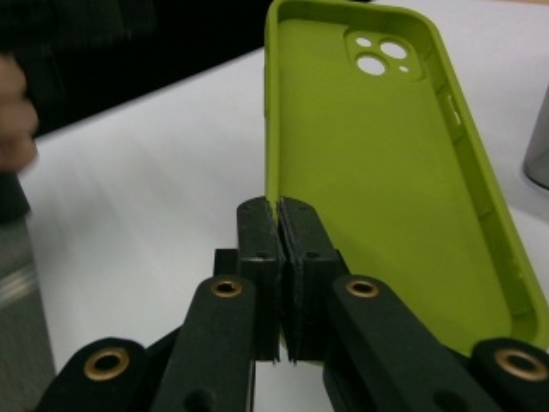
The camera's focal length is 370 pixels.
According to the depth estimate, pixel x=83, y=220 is 10 inches from the camera.
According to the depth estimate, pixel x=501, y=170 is 9 inches from the camera.
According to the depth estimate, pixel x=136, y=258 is 9 inches from the camera.
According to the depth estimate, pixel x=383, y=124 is 6 inches from the camera.
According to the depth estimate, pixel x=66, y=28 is 4 inches from the camera.
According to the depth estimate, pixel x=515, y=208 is 8 inches from the camera.
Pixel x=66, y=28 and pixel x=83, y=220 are 7 inches apart.
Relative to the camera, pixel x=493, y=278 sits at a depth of 4 inches.
